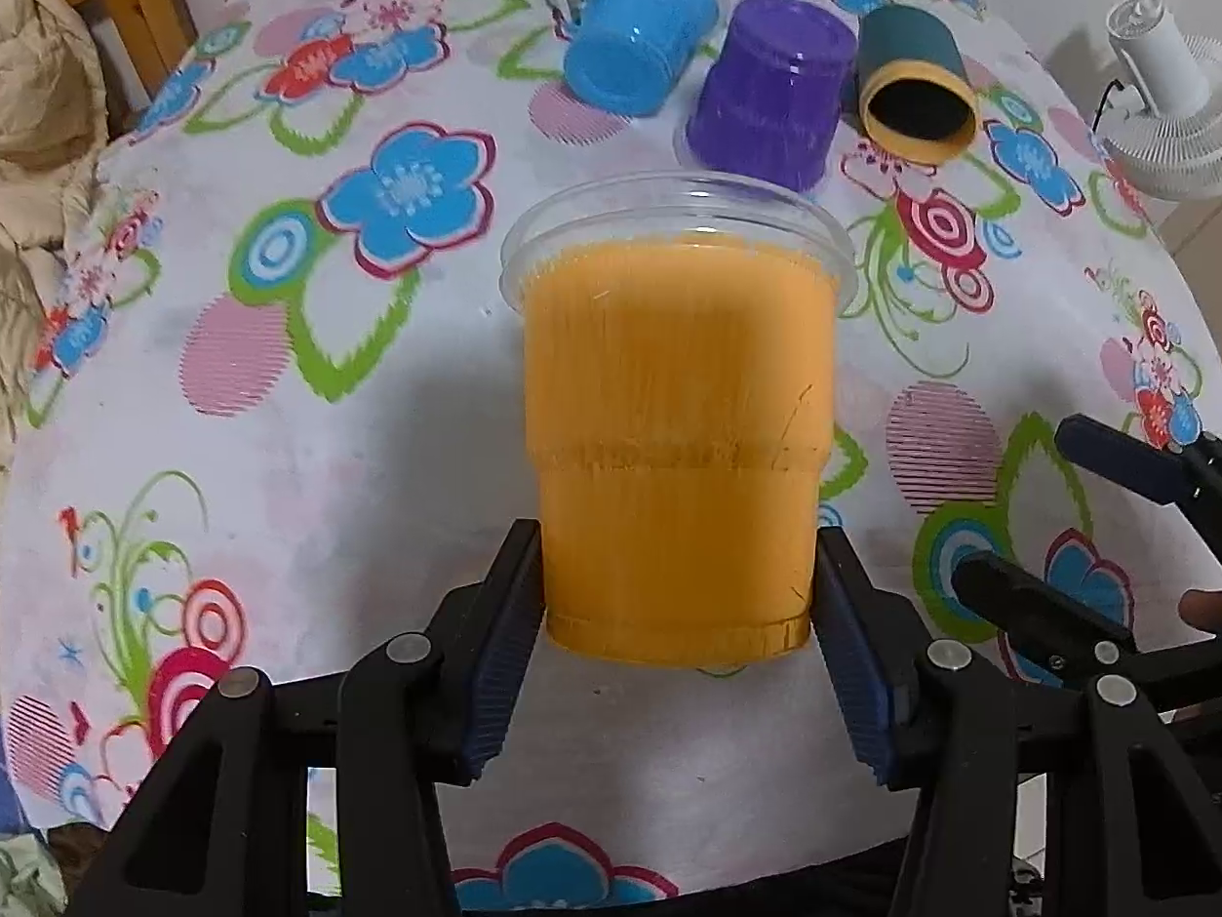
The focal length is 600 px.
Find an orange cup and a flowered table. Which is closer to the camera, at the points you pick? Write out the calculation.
Orange cup: pixel (678, 440), depth ~ 9.3 cm
Flowered table: pixel (295, 518), depth ~ 17.4 cm
Comparison: 9.3 < 17.4
Answer: orange cup
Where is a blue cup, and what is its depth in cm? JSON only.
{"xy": [642, 30], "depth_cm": 23.9}
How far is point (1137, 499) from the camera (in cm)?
22.5
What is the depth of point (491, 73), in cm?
28.8
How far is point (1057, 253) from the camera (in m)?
0.290
